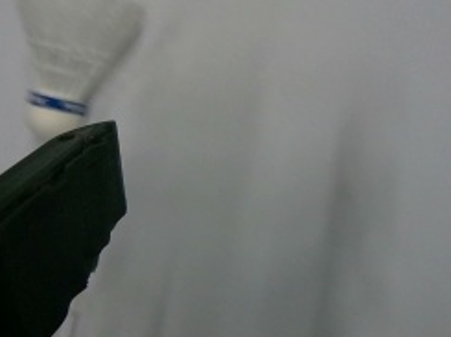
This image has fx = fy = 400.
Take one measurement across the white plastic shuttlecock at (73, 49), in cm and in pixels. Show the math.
Physical span ≈ 5.4 cm
Endpoints: (32, 54), (131, 44)
Span in the image = sqrt((131 - 32)^2 + (54 - 44)^2) = 100 px
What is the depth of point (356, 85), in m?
0.215
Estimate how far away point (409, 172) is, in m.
0.199
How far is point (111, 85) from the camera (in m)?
0.224
